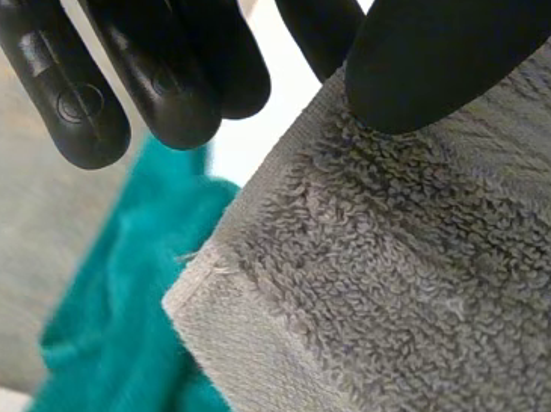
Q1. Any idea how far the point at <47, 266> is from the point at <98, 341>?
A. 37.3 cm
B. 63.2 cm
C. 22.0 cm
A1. C. 22.0 cm

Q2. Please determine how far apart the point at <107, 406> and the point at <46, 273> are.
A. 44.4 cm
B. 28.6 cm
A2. B. 28.6 cm

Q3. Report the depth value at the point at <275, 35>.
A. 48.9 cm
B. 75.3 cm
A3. A. 48.9 cm

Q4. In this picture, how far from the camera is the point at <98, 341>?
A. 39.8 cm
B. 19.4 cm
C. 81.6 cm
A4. A. 39.8 cm

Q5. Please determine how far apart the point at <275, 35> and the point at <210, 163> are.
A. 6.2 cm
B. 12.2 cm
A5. B. 12.2 cm

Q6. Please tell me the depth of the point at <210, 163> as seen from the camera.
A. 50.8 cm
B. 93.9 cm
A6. A. 50.8 cm

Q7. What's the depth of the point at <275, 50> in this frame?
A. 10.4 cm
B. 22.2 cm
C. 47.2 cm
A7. C. 47.2 cm

